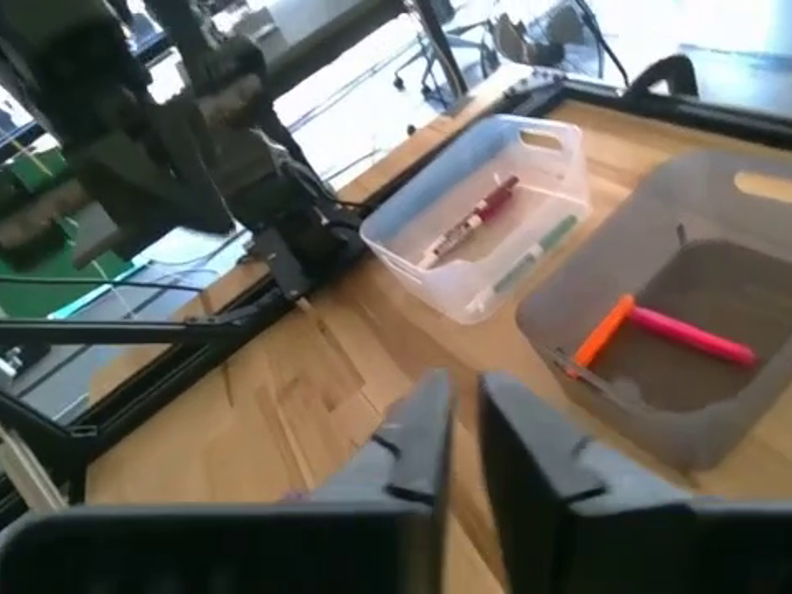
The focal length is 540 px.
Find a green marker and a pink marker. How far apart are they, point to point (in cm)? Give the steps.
Green marker: pixel (566, 223), depth: about 49.8 cm
Pink marker: pixel (662, 324), depth: about 38.2 cm
Offset in the image plane: about 9.5 cm
Depth offset = 49.8 - 38.2 = 11.6 cm
Total distance = sqrt(offset in the image plane^2 + depth offset^2) = sqrt(9.5^2 + 11.6^2) = 15.0 cm
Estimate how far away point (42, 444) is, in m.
0.566
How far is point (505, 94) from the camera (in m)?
0.715
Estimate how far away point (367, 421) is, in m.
0.462
